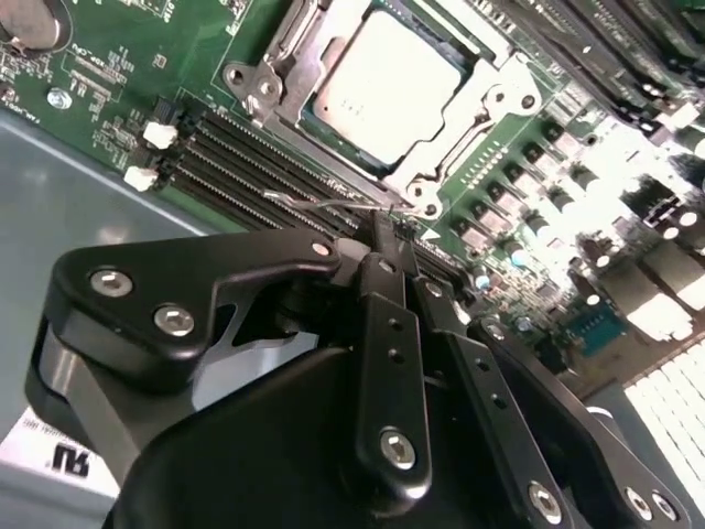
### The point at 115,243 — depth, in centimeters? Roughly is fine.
Close to 16 centimeters.

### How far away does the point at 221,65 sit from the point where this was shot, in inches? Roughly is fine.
Approximately 6 inches.

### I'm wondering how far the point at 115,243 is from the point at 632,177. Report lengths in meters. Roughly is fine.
About 0.21 meters apart.

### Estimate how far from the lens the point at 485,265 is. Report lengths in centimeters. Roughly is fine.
Roughly 21 centimeters.

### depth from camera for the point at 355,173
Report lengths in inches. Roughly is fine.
It's 7 inches away.

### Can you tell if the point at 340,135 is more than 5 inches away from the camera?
yes

